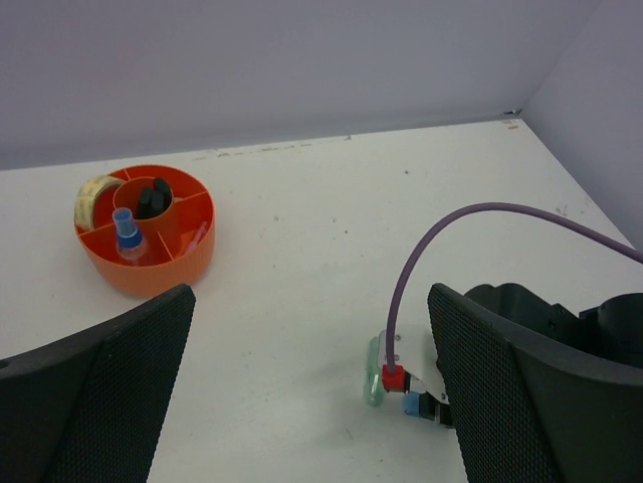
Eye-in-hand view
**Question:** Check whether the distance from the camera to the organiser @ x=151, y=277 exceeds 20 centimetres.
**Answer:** Yes

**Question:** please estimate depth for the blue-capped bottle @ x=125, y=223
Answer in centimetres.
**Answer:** About 36.5 centimetres

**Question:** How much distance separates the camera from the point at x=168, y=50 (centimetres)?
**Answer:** About 51.6 centimetres

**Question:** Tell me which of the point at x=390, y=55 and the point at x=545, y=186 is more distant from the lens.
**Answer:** The point at x=545, y=186

